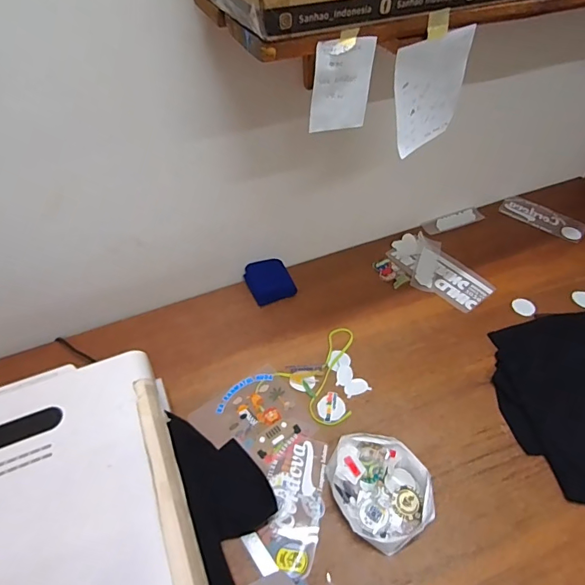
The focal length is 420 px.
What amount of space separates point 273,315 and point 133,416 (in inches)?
17.38

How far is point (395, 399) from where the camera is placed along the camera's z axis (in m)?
0.89

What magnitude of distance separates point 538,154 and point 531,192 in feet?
0.46

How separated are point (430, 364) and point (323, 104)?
0.63 metres

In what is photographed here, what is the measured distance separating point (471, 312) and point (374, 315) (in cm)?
24.6

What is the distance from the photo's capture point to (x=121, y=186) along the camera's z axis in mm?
868

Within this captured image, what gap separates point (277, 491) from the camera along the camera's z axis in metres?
0.78

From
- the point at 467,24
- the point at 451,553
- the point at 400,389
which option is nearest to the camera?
the point at 467,24

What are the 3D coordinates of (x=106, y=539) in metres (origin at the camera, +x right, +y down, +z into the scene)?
(-0.256, 0.342, 0.580)

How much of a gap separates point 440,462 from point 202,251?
715 mm

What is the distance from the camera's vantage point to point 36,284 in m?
0.89

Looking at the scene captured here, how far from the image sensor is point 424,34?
20.55 inches

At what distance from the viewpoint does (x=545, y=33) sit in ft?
3.28

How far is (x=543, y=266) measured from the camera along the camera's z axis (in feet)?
3.80

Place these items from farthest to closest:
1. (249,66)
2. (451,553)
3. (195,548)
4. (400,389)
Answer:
(400,389)
(249,66)
(451,553)
(195,548)

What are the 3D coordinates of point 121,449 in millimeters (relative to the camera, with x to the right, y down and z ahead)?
(-268, 247, 661)

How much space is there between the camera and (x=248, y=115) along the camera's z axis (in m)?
0.88

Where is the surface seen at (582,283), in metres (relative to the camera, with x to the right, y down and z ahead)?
(0.778, -0.024, 1.109)

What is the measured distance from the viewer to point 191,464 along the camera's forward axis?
30.64 inches

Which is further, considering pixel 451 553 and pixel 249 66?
pixel 249 66

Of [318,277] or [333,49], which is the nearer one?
[333,49]

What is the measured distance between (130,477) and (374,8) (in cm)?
69.9
